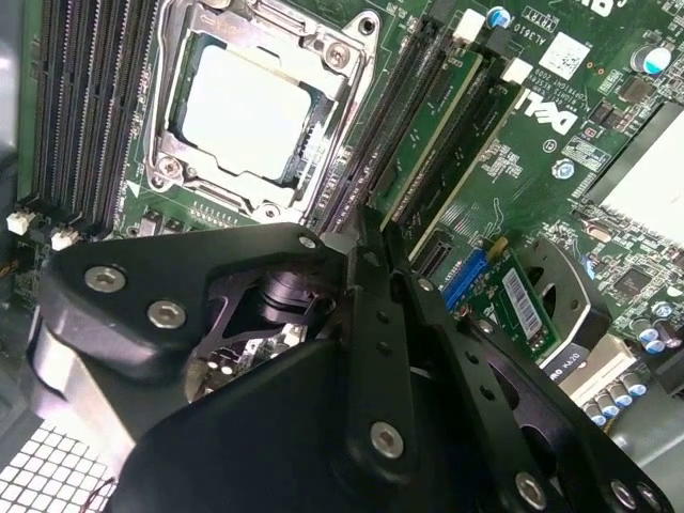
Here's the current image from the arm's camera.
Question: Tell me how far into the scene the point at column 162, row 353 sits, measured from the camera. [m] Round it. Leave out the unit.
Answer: 0.07

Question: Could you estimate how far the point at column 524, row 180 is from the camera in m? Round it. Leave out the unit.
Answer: 0.17

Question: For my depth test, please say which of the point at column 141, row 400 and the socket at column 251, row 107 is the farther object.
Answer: socket at column 251, row 107

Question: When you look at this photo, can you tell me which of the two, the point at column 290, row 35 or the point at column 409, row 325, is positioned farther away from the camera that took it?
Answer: point at column 290, row 35

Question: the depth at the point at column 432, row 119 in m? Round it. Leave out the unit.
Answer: 0.15

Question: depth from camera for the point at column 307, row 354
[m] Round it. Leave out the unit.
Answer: 0.08

